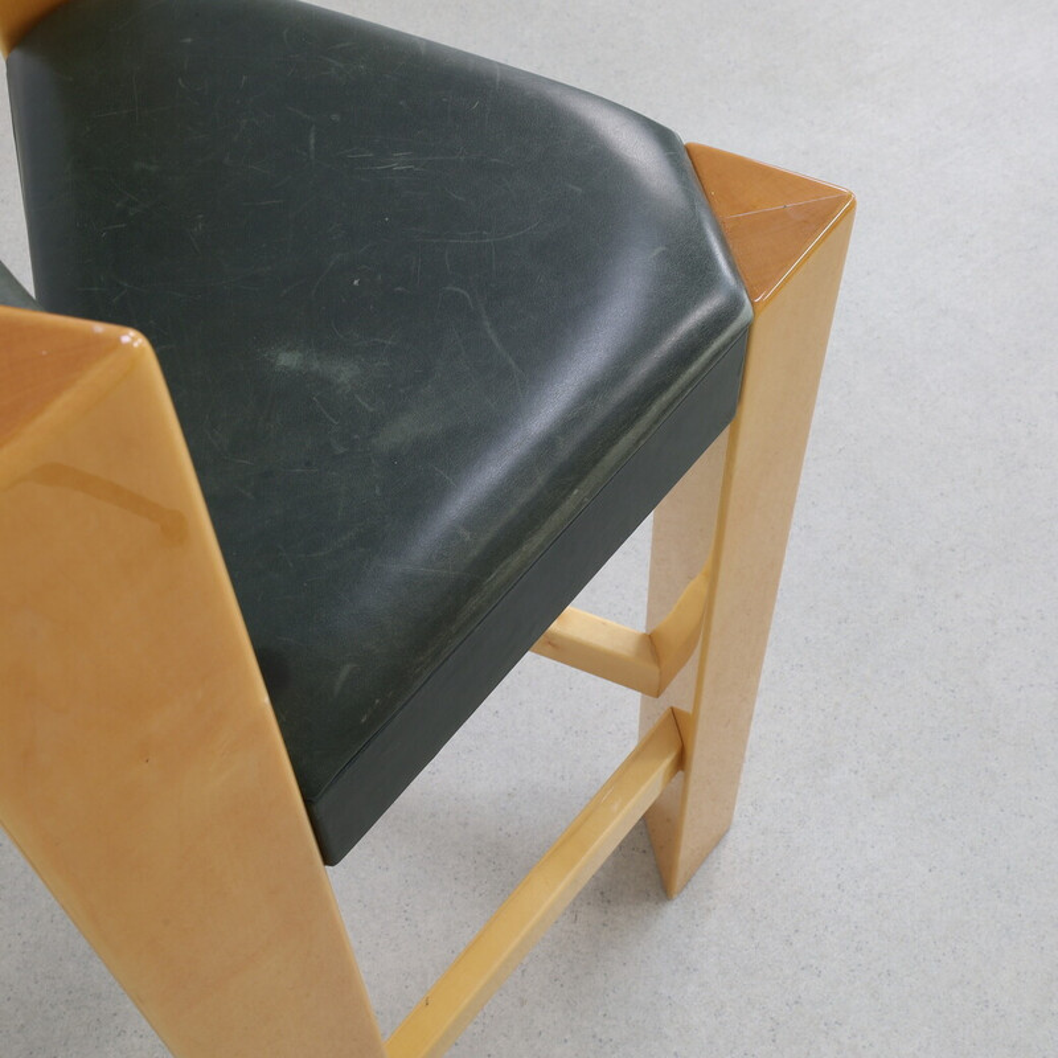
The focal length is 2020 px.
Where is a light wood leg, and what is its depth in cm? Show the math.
Position in the image: (747, 495)
Edges: (673, 892), (790, 177)
Size in pixels = √((790 − 673)² + (892 − 177)²) = 725 px
Real size ≈ 38.0 cm
Depth = focal length × real size / size in pixels = 2020 × 38.0 / 725 = 105.9 cm
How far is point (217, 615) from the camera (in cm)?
73.0
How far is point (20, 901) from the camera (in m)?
1.359
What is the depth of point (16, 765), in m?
0.714
